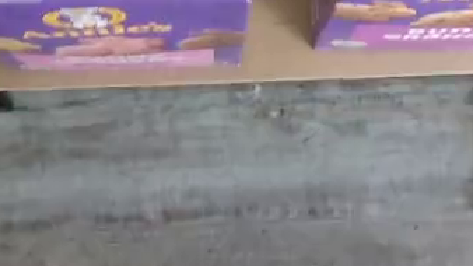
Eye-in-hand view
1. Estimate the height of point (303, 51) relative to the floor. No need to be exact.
7 centimeters
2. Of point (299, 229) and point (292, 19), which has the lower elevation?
point (299, 229)
